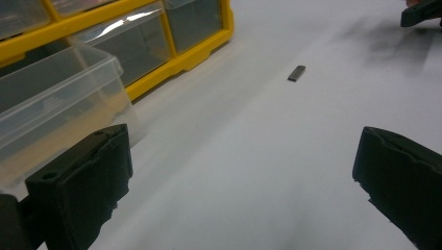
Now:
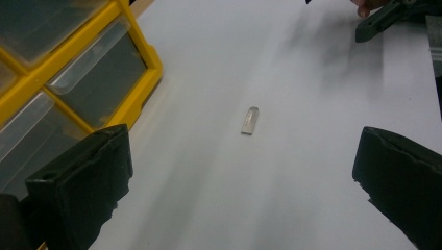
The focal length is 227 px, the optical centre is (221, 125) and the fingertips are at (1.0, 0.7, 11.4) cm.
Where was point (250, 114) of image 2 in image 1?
[298, 69]
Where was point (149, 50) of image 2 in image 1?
[229, 14]
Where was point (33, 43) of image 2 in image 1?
out of view
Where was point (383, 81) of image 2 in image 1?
[423, 67]
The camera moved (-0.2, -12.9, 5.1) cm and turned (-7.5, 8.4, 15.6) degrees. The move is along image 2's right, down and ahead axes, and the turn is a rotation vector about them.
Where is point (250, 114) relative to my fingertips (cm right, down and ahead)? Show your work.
Match in image 1: (298, 69)
Lens distortion: small
Corrected for the turn = (298, 69) rotated by (7.5, -8.4, -15.6) degrees = (244, 24)
Parallax in y = 24 - 114 = -90 px
Pixels from centre = 24 - 125 = -101 px
Depth = (focal length × move down - pixels from centre × move ahead) / parallax = (227 × (-12.9) - (-101) × 5.1) / (-90) = (-2928.3 - (-515.1)) / (-90) = -2413.2 / (-90) = 26.8 cm
Right of the camera = (x - centre x) × depth / focal length = (250 - 221) × 26.8 / 227 = 3.4 cm
Down from the camera = (y - centre y) × depth / focal length = (114 - 125) × 26.8 / 227 = -1.3 cm
From the fingertips = (right, down, depth) - fingertips = (3.4, -1.3, 26.8) - (1.0, 0.7, 11.4) = (2.4, -2.0, 15.4) cm
Between the fingers? no
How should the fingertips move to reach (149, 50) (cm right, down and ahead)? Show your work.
Match in image 1: (229, 14)
Lens distortion: small
Corrected for the turn = (229, 14) rotated by (7.5, -8.4, -15.6) degrees = (158, -21)
Parallax in y = -21 - 50 = -71 px
Pixels from centre = -21 - 125 = -146 px
Depth = (focal length × move down - pixels from centre × move ahead) / parallax = (227 × (-12.9) - (-146) × 5.1) / (-71) = (-2928.3 - (-744.6)) / (-71) = -2183.7 / (-71) = 30.8 cm
Right of the camera = (x - centre x) × depth / focal length = (149 - 221) × 30.8 / 227 = -9.8 cm
Down from the camera = (y - centre y) × depth / focal length = (50 - 125) × 30.8 / 227 = -10.2 cm
From the fingertips = (right, down, depth) - fingertips = (-9.8, -10.2, 30.8) - (1.0, 0.7, 11.4) = (-10.8, -10.9, 19.4) cm
Between the fingers? no
